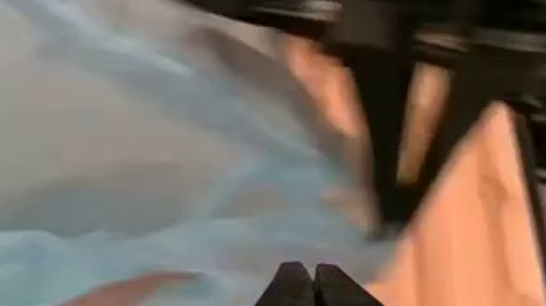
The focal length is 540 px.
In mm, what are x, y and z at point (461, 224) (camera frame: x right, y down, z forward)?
(197, 76, 566)

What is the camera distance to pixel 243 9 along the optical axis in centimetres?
20.6

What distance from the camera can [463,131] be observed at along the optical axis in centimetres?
19.3

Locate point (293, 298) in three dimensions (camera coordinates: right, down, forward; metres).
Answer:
(0.003, 0.024, 0.087)

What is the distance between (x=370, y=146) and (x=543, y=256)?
1.484 ft

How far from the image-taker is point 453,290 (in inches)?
20.38

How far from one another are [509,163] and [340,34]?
0.503 m

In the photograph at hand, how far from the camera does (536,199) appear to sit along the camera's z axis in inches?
23.85

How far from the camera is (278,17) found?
0.208 meters

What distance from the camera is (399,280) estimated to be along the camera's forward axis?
511 millimetres

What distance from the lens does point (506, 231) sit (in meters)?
0.573

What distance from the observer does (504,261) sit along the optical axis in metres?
0.550

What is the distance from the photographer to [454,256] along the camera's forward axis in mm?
540

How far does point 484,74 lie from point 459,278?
1.266ft

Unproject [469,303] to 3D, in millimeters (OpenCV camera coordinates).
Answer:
(189, 145, 513)
